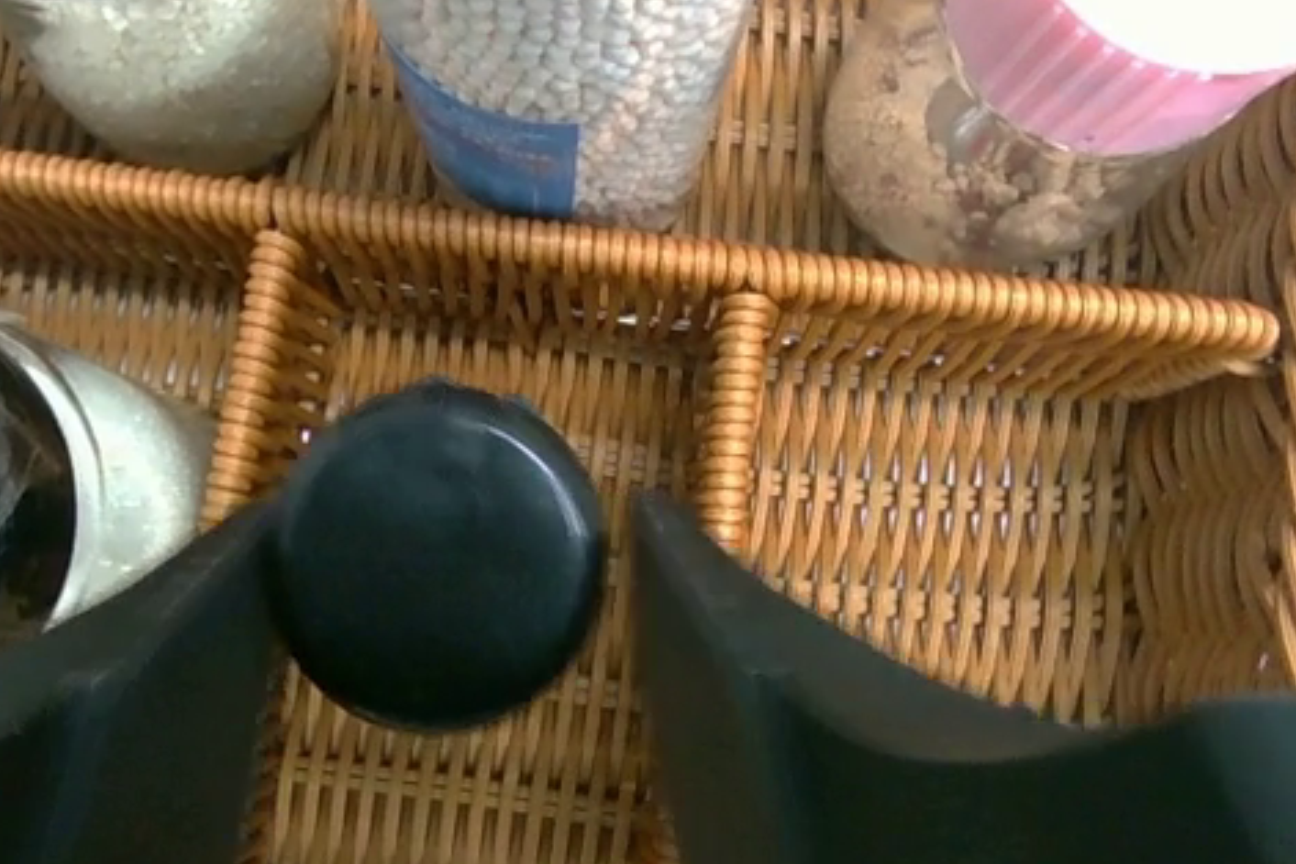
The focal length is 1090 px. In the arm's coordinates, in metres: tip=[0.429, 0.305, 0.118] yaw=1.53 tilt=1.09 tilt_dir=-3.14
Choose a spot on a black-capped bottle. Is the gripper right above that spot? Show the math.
Black-capped bottle: at (433, 548)
Where the gripper would land: (455, 521)
Gap right in the image: about 0.000 m
Gap up in the image: about -0.006 m
Image right, in the arm's axes = (cos(yaw), sin(yaw)) = (cos(1.53), sin(1.53)) = (0.041, 0.999)
Image up, in the arm's axes = (-sin(yaw), cos(yaw)) = (-0.999, 0.041)
Move = gap right * image right + gap up * image up = 0.000 * (0.041, 0.999) + (-0.006) * (-0.999, 0.041) = (0.006, 0.000) m
Goal = tip + move = (0.429, 0.305) + (0.006, 0.000) = (0.435, 0.305) m
Length of the move = sqrt(0.006^2 + 0.000^2) = 0.006 m
Lined up (within 0.02 m)? 0.006 < 0.02, so yes
